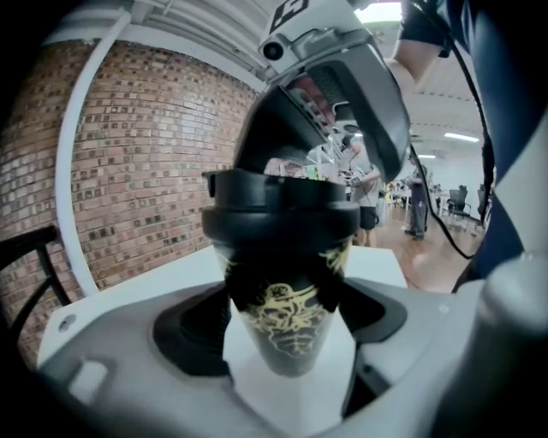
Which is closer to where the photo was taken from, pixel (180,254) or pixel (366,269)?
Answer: Pixel (366,269)
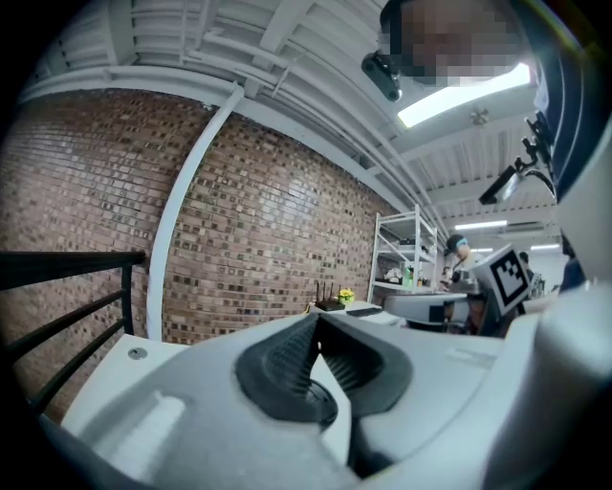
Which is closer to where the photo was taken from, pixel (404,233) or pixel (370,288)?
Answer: Pixel (370,288)
